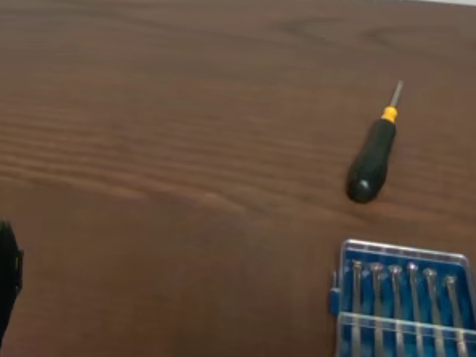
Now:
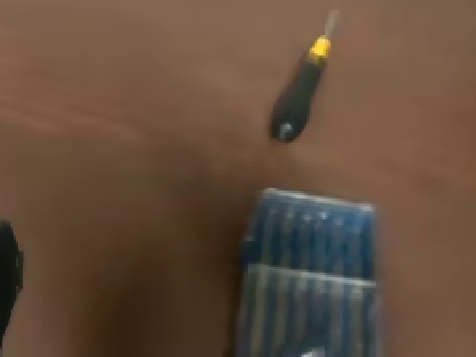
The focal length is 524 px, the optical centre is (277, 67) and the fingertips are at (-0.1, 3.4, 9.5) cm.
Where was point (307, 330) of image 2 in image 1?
out of view
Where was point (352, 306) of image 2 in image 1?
[458, 356]
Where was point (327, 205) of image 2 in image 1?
[415, 255]
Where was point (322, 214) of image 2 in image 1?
[411, 264]
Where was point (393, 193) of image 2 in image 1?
out of view
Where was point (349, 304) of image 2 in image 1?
[454, 354]
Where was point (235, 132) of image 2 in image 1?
[313, 194]
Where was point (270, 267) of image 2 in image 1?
[363, 316]
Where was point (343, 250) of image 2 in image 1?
[439, 300]
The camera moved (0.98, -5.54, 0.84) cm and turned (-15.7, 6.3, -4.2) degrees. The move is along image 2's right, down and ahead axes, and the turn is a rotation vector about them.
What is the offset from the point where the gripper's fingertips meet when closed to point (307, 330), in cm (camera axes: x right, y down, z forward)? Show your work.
Match in image 1: out of view, so can't triangulate
Estimated depth: about 25.9 cm
Right of the camera = (x - centre x) * depth / focal length = (307 - 277) * 25.9 / 524 = 1.5 cm
Down from the camera = (y - centre y) * depth / focal length = (330 - 67) * 25.9 / 524 = 13.0 cm
Offset = (right, down, depth) - fingertips = (1.5, 13.0, 25.9) - (-0.1, 3.4, 9.5) = (1.6, 9.6, 16.4) cm
Between the fingers? no
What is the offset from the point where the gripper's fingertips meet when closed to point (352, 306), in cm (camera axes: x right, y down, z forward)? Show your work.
Match in image 1: (458, 356)
Lens distortion: small
Without the rotation = (458, 356) rotated by (15.7, -6.3, 4.2) degrees = (367, 193)
Parallax in y = 193 - 306 = -113 px
Pixels from centre = 193 - 67 = 126 px
Depth = (focal length * move down - pixels from centre * move ahead) / parallax = (524 * (-5.54) - 126 * 0.84) / (-113) = (-2902.96 - 105.84) / (-113) = -3008.8 / (-113) = 26.6 cm
Right of the camera = (x - centre x) * depth / focal length = (352 - 277) * 26.6 / 524 = 3.8 cm
Down from the camera = (y - centre y) * depth / focal length = (306 - 67) * 26.6 / 524 = 12.1 cm
Offset = (right, down, depth) - fingertips = (3.8, 12.1, 26.6) - (-0.1, 3.4, 9.5) = (3.9, 8.7, 17.1) cm
Between the fingers? no
